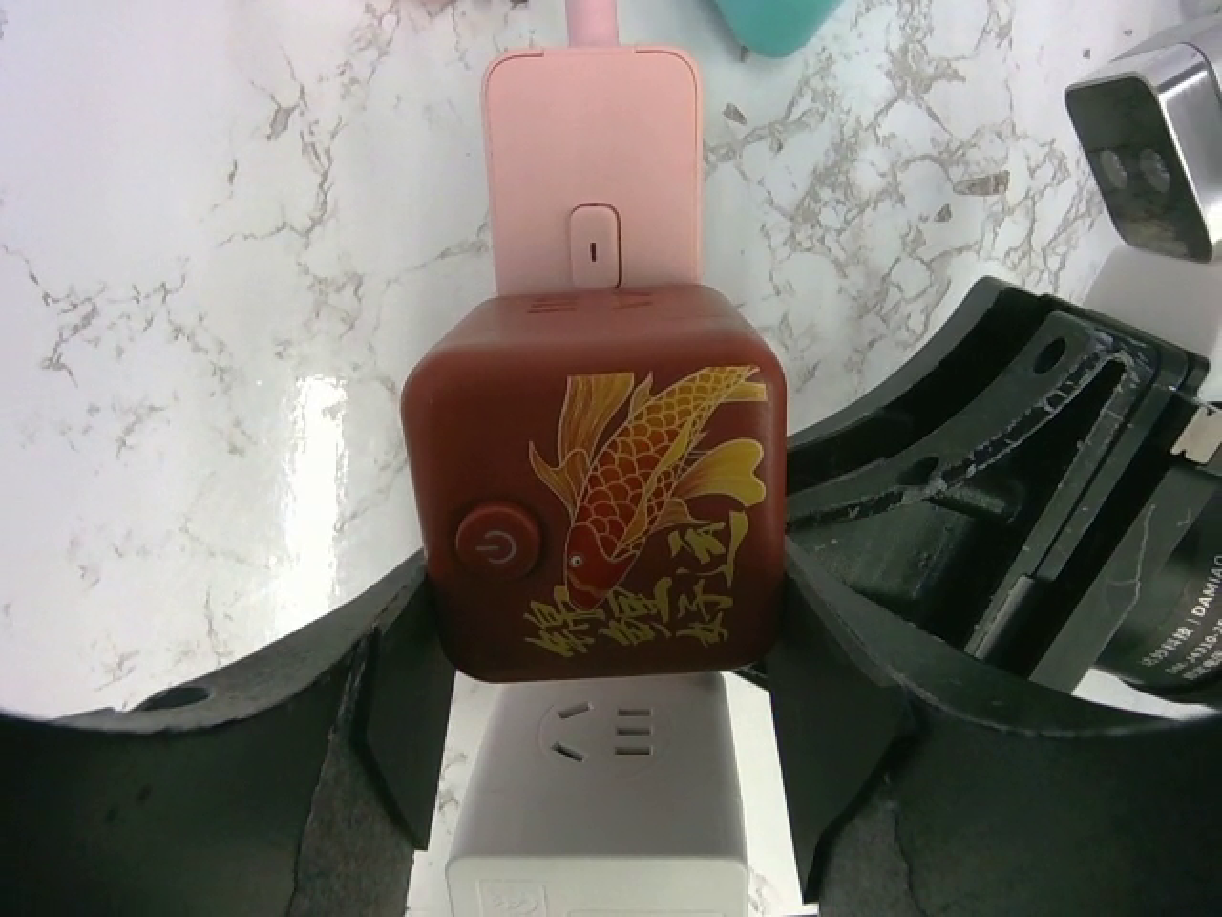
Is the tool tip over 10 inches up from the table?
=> no
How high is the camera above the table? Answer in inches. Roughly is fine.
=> 10 inches
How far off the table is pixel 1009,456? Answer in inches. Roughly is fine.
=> 5 inches
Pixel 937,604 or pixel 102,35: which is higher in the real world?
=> pixel 937,604
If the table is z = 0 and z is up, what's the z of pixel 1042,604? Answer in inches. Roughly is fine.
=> 5 inches
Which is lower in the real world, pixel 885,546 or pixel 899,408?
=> pixel 899,408
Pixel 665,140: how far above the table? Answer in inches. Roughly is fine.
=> 4 inches
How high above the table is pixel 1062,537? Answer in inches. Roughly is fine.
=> 6 inches
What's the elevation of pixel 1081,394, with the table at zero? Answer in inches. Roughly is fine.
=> 6 inches
